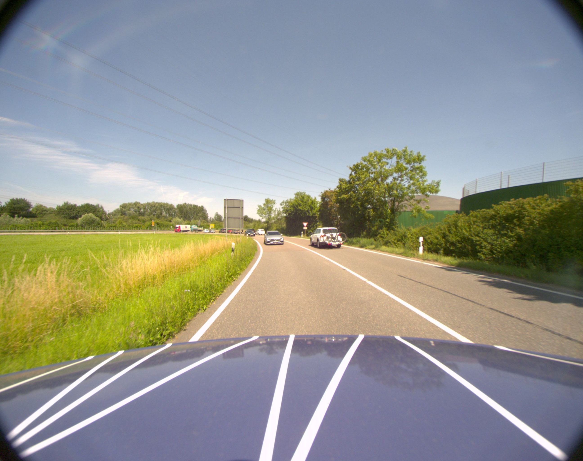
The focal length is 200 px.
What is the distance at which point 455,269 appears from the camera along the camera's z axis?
7.36m

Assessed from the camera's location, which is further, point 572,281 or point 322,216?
point 322,216

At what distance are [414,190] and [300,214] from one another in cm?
2477

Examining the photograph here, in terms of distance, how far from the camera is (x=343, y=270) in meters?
8.04

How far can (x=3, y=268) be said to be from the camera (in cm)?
1348

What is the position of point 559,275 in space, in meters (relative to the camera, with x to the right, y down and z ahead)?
(7.86, 1.26, 6.04)

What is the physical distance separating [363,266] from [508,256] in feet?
16.9

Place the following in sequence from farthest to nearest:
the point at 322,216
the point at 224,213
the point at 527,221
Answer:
the point at 322,216 > the point at 224,213 > the point at 527,221

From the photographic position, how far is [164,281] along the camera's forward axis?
612cm

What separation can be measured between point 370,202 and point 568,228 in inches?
520

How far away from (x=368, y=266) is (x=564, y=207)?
6.35 metres

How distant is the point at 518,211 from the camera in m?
7.89

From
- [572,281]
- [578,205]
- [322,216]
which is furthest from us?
[322,216]

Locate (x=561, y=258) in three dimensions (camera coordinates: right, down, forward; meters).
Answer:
(7.97, 0.75, 6.06)

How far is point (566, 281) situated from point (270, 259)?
426 inches

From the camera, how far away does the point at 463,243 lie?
9.54 metres

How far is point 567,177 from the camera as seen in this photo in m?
14.3

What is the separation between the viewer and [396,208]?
16.7 m

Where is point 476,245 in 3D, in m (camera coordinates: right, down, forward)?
(7.90, 0.55, 8.79)

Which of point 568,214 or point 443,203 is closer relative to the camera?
point 568,214

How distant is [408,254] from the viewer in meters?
10.6

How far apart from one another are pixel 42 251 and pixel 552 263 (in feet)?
120

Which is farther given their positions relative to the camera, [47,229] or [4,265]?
[47,229]
